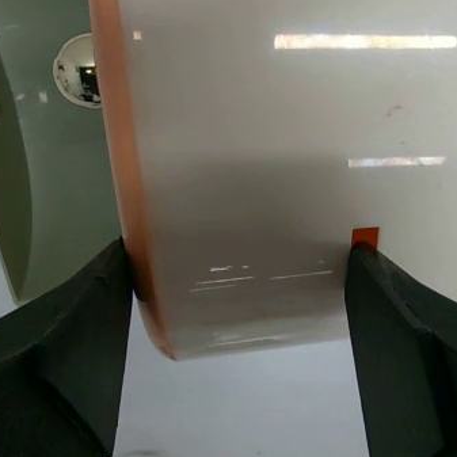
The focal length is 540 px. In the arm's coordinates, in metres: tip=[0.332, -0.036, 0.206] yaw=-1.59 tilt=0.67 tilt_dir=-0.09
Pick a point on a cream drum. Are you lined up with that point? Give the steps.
Cream drum: pixel (377, 46)
Where the gripper would land if lowered vertically: (241, 252)
Gap right in the picture ≈ 0.028 m
Gap up in the picture ≈ 0.055 m
Picture right, in the arm's axes = (cos(yaw), sin(yaw)) = (cos(-1.59), sin(-1.59)) = (-0.019, -1.000)
Picture up, in the arm's axes = (-sin(yaw), cos(yaw)) = (1.000, -0.019)
Move = gap right × picture right + gap up × picture up = 0.028 × (-0.019, -1.000) + 0.055 × (1.000, -0.019) = (0.054, -0.029) m
Target = tip + move = (0.332, -0.036) + (0.054, -0.029) = (0.386, -0.065) m
Length of the move = √(0.054² + (-0.029)²) = 0.061 m
Lined up (within 0.02 m)? 0.061 ≥ 0.02, so no
